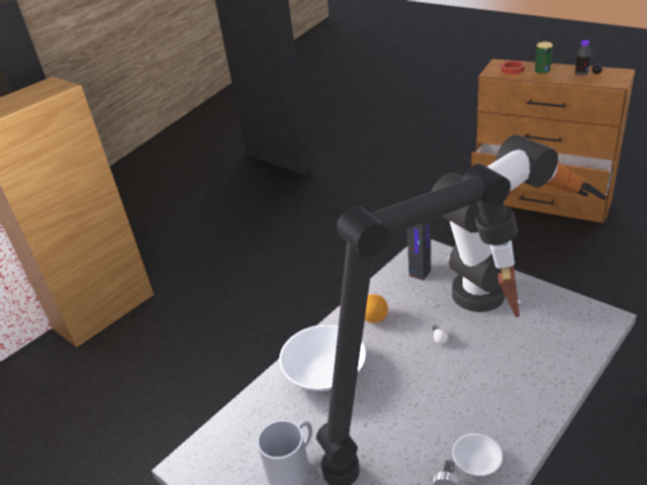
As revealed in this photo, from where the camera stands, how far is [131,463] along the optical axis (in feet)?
7.217

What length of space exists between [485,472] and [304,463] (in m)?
0.341

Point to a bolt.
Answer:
(447, 475)

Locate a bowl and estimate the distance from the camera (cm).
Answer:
[312, 358], 150.1 cm

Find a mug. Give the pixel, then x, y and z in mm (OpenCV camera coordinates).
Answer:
[282, 445], at (-82, 404, 1285)

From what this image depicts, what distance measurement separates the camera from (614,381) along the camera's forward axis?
88.83 inches

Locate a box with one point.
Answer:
(420, 251)

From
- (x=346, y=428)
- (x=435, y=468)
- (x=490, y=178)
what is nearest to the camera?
(x=490, y=178)

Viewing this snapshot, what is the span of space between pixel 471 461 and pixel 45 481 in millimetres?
1592

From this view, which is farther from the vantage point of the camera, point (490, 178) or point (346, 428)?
point (346, 428)

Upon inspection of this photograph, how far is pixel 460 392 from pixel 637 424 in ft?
3.502

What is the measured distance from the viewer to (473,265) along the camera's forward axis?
151.2 cm

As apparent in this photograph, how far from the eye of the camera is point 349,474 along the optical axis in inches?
47.57

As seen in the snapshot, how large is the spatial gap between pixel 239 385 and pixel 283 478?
1.250 metres

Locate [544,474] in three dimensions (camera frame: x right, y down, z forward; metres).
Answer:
(0.685, 0.719, 1.997)

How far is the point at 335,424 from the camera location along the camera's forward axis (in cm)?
115.0

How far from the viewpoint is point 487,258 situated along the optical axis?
1498 millimetres

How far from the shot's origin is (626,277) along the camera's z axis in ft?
8.803

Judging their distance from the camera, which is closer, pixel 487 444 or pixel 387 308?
pixel 487 444

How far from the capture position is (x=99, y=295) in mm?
2704

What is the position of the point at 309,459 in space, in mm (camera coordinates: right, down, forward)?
(-27, 432, 1284)
